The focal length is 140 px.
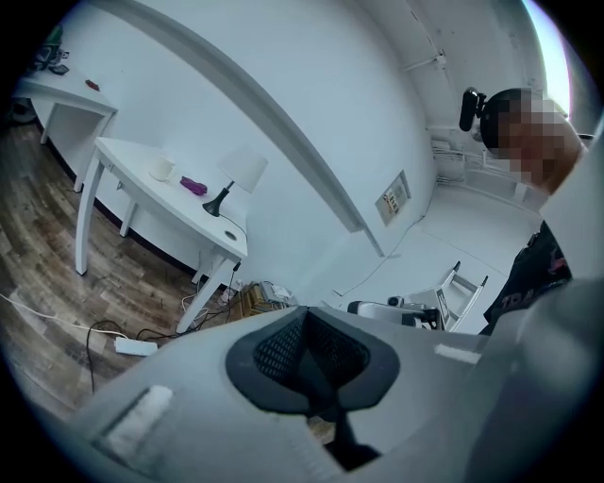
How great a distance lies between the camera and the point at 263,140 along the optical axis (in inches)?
34.17

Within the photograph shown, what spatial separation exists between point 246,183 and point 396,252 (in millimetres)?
1931

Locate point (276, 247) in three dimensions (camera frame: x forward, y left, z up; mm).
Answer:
(1239, 246, -99)

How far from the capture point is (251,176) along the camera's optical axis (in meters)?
0.581

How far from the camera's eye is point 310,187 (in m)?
1.129

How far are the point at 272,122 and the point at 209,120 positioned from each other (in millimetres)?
433

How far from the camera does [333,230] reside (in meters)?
1.393

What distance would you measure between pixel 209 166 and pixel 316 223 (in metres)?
0.961

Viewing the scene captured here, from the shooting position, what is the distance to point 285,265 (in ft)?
4.431

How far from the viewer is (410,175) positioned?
1378 millimetres

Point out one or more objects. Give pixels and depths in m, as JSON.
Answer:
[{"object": "white wall", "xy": [311, 114], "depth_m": 0.786}]

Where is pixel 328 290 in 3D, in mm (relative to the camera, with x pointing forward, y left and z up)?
(1665, -303, -655)

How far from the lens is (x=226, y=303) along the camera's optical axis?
1.077m

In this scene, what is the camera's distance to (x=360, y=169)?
109.5 centimetres

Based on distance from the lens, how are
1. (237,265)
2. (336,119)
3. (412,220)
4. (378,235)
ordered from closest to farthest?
(237,265), (336,119), (378,235), (412,220)

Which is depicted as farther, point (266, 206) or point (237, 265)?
point (266, 206)

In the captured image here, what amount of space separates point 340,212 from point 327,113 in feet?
2.760

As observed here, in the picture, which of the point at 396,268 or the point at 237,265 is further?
the point at 396,268
